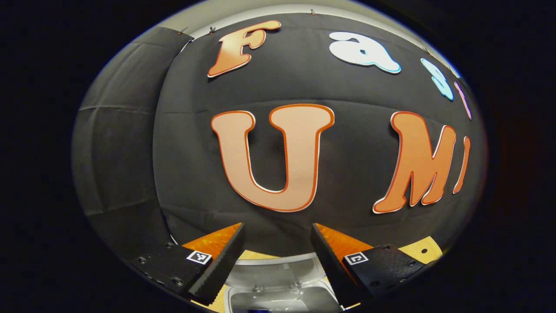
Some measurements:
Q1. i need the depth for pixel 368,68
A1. 23.5 cm

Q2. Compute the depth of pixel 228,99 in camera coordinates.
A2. 34.8 cm

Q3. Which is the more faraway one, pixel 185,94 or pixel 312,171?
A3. Pixel 185,94

